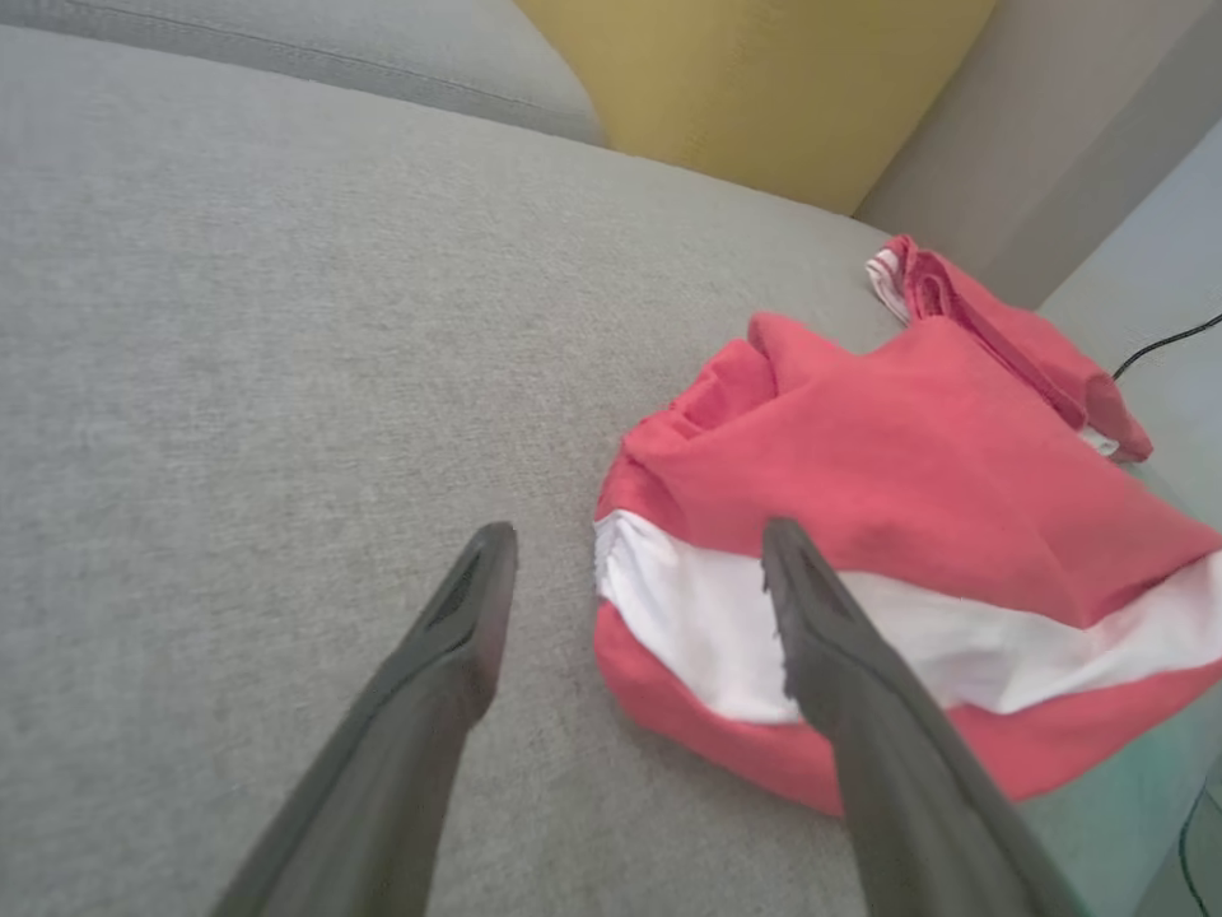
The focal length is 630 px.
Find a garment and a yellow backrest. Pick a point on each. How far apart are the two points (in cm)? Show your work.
Garment: at (1057, 596), depth ≈ 16.1 cm
Yellow backrest: at (768, 93), depth ≈ 56.0 cm
Gap across the image ≈ 38.7 cm
Depth gap = 56.0 - 16.1 = 39.9 cm
Distance = √(gap across the image² + depth gap²) = √(38.7² + 39.9²) = 55.6 cm
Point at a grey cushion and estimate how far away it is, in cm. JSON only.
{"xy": [457, 55], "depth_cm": 48.6}
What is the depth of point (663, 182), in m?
0.387
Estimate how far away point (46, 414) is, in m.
0.129
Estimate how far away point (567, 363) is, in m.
0.213
